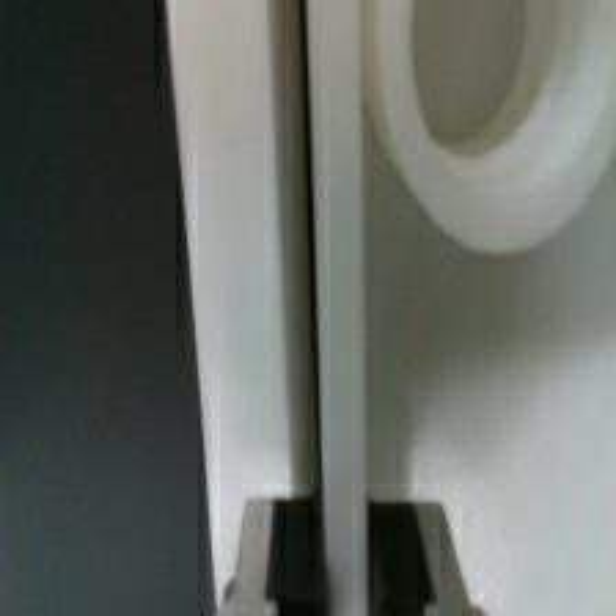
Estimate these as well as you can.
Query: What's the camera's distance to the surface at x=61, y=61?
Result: The camera is 122 mm from the surface at x=61, y=61.
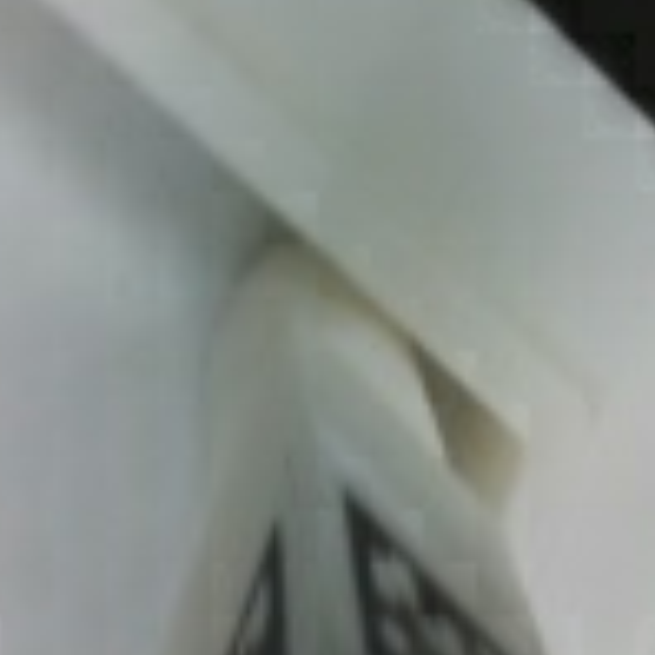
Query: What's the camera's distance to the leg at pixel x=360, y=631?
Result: The camera is 87 mm from the leg at pixel x=360, y=631.
